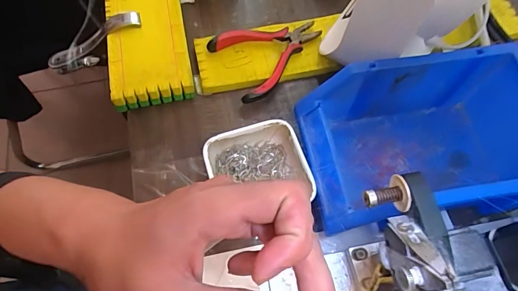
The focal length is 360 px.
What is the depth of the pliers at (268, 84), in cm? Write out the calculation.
Opposite edges: (206, 48), (321, 31)
Physical size across the line of sight ≈ 12.0 cm
Size in pixels = √((321 - 206)² + (48 - 31)²) = 116 px
Distance = focal length · physical size / size in pixels = 360 · 12.0 / 116 = 37.2 cm
